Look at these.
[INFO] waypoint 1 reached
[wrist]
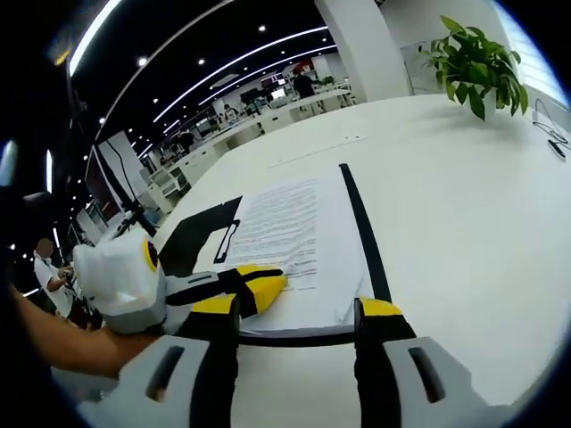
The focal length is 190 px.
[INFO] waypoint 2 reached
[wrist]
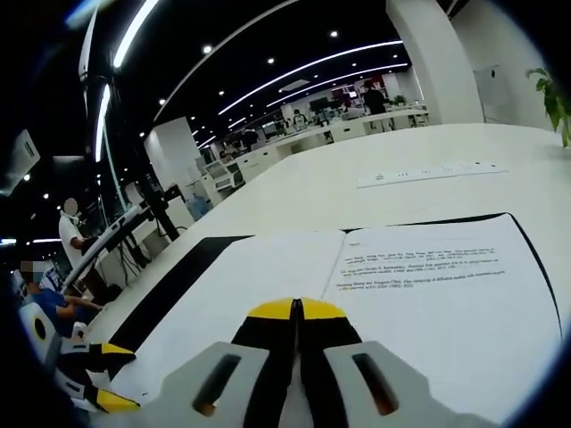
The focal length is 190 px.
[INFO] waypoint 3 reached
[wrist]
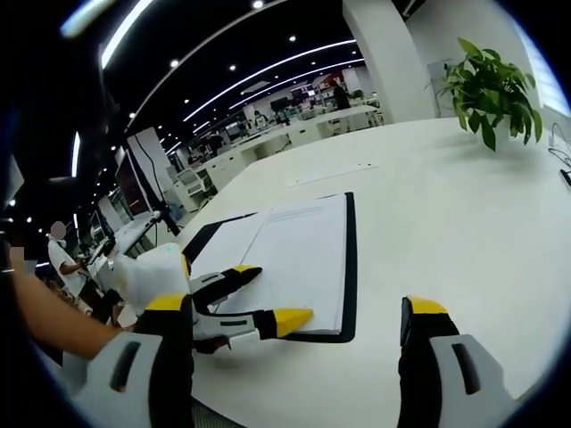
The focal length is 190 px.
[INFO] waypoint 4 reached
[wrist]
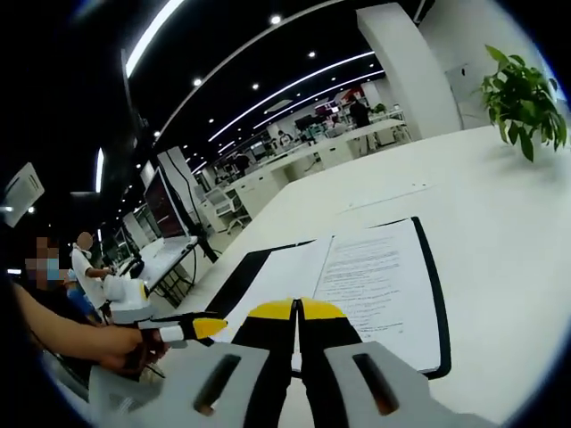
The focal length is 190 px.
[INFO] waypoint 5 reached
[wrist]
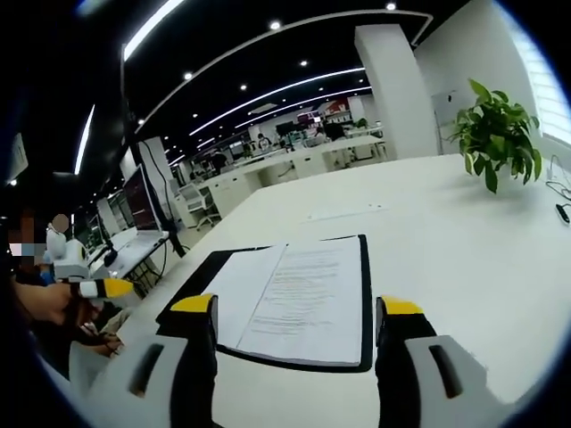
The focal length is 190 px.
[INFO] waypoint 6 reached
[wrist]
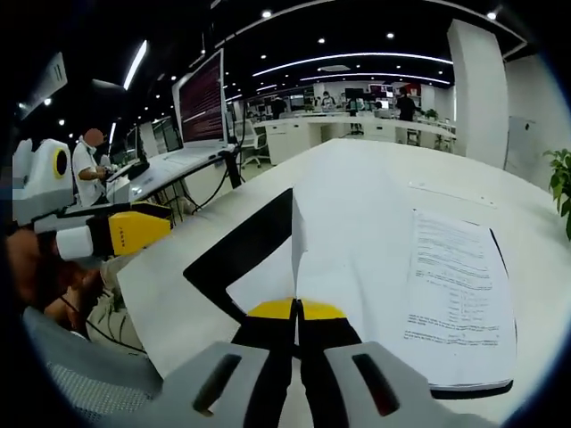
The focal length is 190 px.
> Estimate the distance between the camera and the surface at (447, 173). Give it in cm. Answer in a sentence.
In camera coordinates, the surface at (447, 173) has a depth of 46.4 cm.
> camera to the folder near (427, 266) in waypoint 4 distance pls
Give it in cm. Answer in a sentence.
The folder near (427, 266) in waypoint 4 appears at a camera distance of 22.7 cm.
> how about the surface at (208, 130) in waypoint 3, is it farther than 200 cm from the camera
Yes
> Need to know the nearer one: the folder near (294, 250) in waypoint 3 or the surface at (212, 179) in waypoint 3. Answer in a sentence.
Of the surface at (212, 179) in waypoint 3 and the folder near (294, 250) in waypoint 3, the one nearer the lens is the folder near (294, 250) in waypoint 3.
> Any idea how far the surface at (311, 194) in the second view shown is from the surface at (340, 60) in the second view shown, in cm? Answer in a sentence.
Measured in 3D, the distance from the surface at (311, 194) in the second view shown to the surface at (340, 60) in the second view shown is 623.1 cm.
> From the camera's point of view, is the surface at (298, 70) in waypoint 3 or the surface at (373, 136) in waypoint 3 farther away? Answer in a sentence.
Of the surface at (373, 136) in waypoint 3 and the surface at (298, 70) in waypoint 3, the more remote from the camera is the surface at (298, 70) in waypoint 3.
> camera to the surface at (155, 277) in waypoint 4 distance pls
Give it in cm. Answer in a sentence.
The z-distance from the camera to the surface at (155, 277) in waypoint 4 is 40.9 cm.
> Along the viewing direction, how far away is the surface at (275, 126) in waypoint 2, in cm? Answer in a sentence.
Relative to the camera, the surface at (275, 126) in waypoint 2 sits at a depth of 524.7 cm.
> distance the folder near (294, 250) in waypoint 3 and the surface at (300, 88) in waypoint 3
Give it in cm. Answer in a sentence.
The surface at (300, 88) in waypoint 3 lies at a distance from the folder near (294, 250) in waypoint 3 of about 527.9 cm.
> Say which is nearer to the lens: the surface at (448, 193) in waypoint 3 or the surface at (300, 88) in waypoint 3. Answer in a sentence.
From the camera's viewpoint, the closer of the surface at (448, 193) in waypoint 3 and the surface at (300, 88) in waypoint 3 is the surface at (448, 193) in waypoint 3.
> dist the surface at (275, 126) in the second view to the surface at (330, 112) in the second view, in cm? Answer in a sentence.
The surface at (330, 112) in the second view lies at a distance from the surface at (275, 126) in the second view of about 172.0 cm.
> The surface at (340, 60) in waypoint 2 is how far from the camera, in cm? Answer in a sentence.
The depth of the surface at (340, 60) in waypoint 2 is 408.1 cm.
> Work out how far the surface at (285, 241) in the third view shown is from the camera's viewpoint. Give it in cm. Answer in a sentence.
The surface at (285, 241) in the third view shown has a depth from the camera of 33.3 cm.
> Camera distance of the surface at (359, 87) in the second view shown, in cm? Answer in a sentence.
The depth of the surface at (359, 87) in the second view shown is 489.4 cm.
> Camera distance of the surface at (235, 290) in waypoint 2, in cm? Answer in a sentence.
In camera coordinates, the surface at (235, 290) in waypoint 2 has a depth of 17.6 cm.
